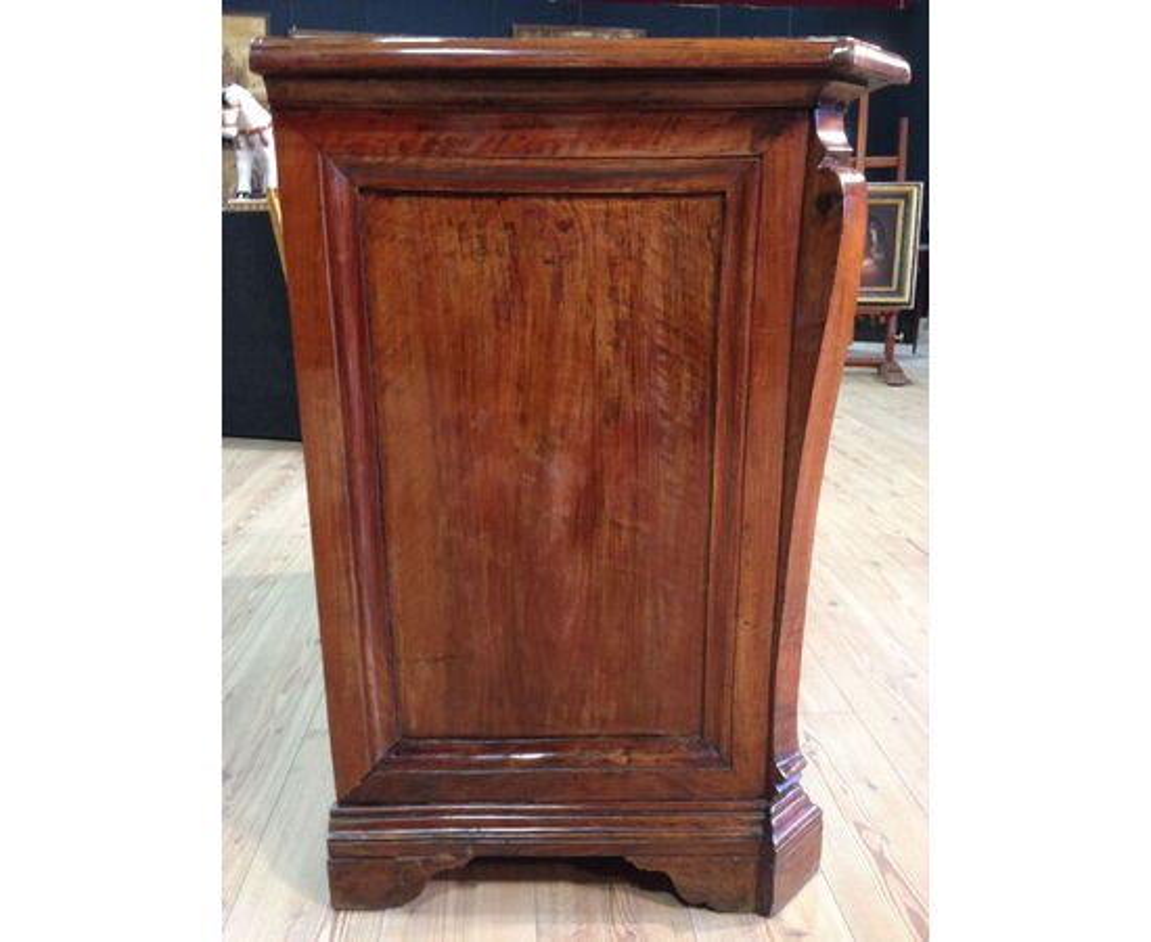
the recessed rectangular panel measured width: 0.37m
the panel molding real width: 0.42m
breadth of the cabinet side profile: 0.57m
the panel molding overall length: 0.66m
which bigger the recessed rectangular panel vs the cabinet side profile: The cabinet side profile
